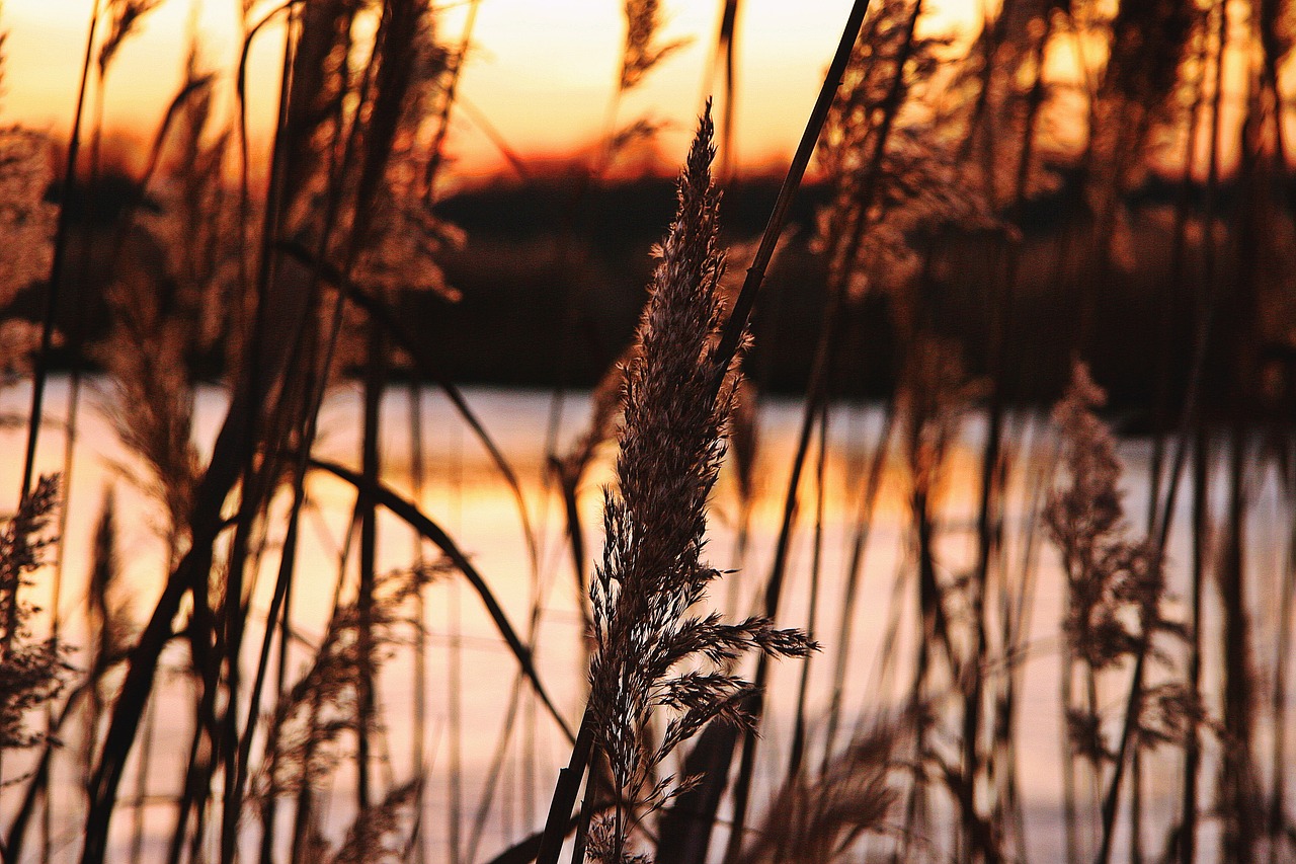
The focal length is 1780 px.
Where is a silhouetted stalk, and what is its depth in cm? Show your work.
Pixel: (814, 402)
Endpoints: (730, 863), (917, 0)
Apparent size = √((917 − 730)² + (863 − 0)²) = 883 px
Real size ≈ 42.5 cm
Depth = focal length × real size ÷ apparent size = 1780 × 42.5 ÷ 883 = 85.7 cm
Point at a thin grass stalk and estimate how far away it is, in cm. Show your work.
Pixel: (367, 559)
Endpoints: (363, 808), (371, 322)
Apparent size = √((371 − 363)² + (808 − 322)²) = 486 px
Real size ≈ 24.7 cm
Depth = focal length × real size ÷ apparent size = 1780 × 24.7 ÷ 486 = 90.5 cm
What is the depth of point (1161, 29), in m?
1.095
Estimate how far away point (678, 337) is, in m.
0.572
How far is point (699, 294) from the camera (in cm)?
57.5
